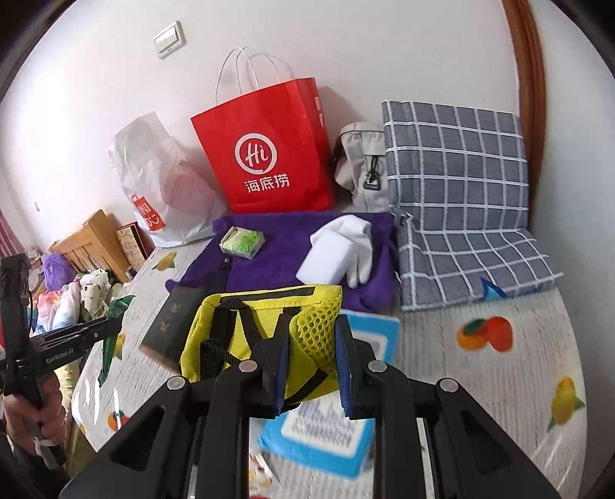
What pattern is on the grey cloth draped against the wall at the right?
Checked

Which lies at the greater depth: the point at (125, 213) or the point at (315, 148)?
the point at (125, 213)

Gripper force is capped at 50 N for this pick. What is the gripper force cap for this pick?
50 N

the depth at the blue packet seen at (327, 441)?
14.7 cm

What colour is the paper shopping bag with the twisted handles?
Red

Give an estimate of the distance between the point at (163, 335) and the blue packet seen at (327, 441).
23.9 cm

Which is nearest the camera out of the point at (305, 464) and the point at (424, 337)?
the point at (305, 464)

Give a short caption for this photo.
Robot gripper over a cluttered table

